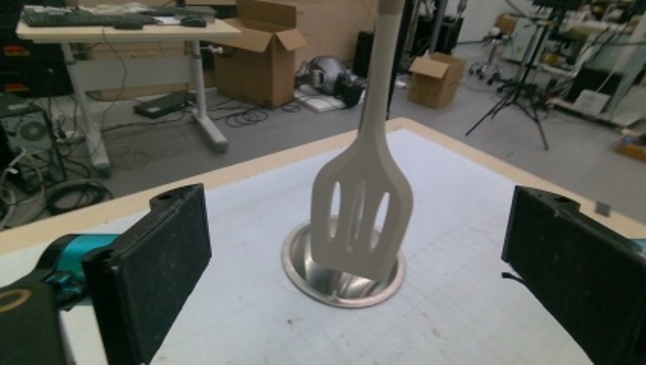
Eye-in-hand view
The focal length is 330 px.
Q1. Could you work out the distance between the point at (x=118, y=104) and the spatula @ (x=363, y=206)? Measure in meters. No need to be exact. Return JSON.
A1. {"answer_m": 2.5}

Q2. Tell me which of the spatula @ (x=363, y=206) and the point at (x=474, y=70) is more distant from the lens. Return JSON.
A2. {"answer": "point at (x=474, y=70)"}

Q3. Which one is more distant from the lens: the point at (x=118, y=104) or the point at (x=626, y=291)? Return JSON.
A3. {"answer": "point at (x=118, y=104)"}

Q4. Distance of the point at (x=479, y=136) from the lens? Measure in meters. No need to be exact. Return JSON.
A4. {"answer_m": 2.4}

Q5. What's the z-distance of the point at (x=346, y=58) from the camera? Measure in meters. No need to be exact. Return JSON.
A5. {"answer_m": 3.3}

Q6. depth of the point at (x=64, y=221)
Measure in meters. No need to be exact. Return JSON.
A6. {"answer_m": 0.4}

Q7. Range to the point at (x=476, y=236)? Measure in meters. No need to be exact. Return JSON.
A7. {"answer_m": 0.5}

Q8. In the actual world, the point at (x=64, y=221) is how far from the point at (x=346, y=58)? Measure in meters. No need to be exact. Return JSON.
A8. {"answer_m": 3.2}

